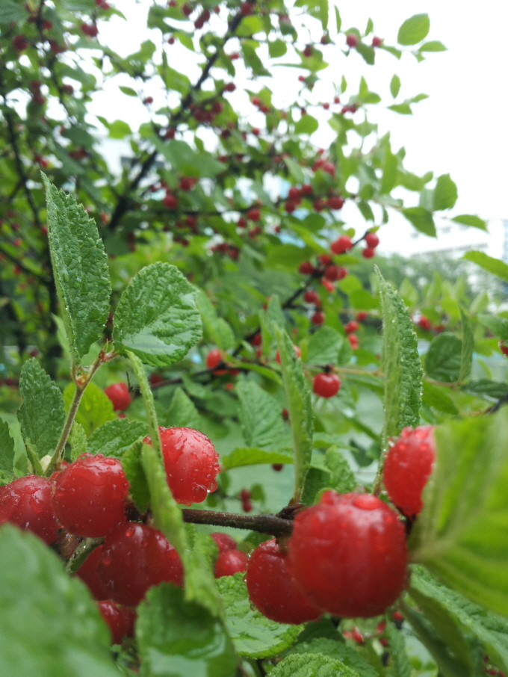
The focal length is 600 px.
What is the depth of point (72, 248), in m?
0.08
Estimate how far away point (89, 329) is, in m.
0.08
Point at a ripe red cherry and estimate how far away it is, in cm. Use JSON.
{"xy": [346, 563], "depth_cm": 6.1}
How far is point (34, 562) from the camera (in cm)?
5.0
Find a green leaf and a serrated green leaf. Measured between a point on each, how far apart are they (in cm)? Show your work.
Green leaf: at (77, 270), depth ≈ 8.1 cm
Serrated green leaf: at (398, 365), depth ≈ 7.0 cm
Difference across the image ≈ 4.3 cm
Depth difference = 8.1 − 7.0 = 1.1 cm
Total distance = √(difference across the image² + depth difference²) = √(4.3² + 1.1²) = 4.4 cm
